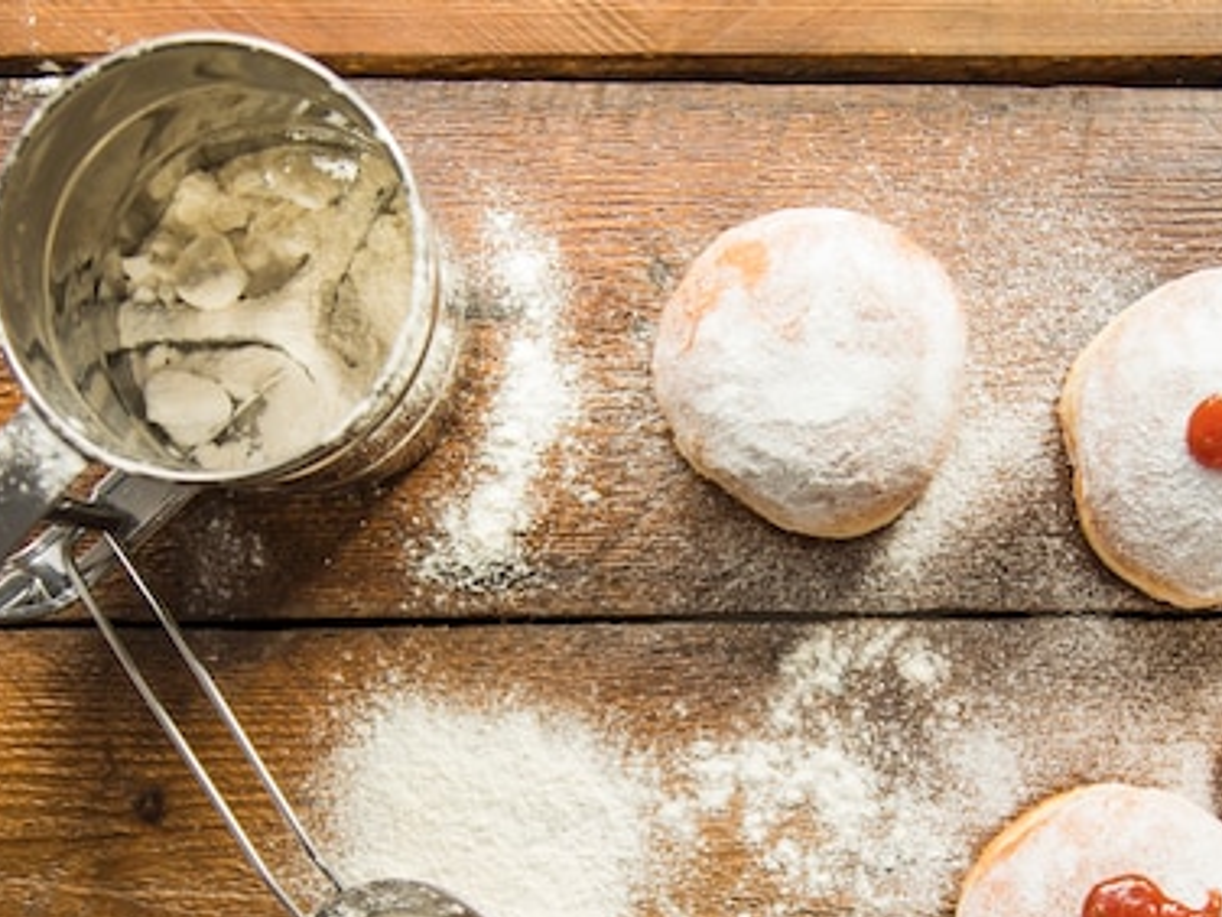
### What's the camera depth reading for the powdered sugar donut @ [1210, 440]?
57.1 cm

